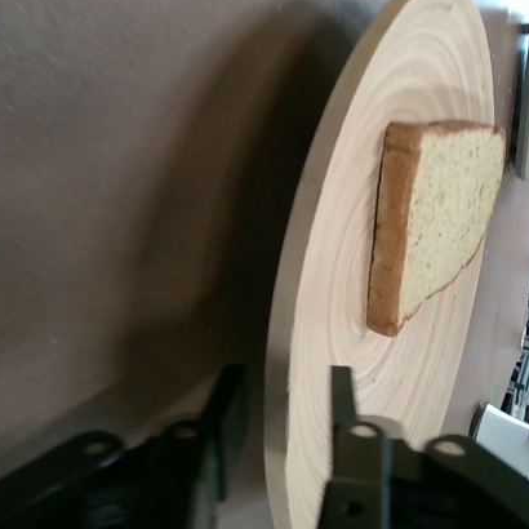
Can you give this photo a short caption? Gripper approaching a slice on a round board
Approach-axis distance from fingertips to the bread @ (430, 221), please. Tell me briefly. Around 12.6 centimetres forward.
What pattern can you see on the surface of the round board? Concentric wood-grain rings
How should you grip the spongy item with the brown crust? Close your fingers gently on its sides so it doesn't get squashed or crumble.
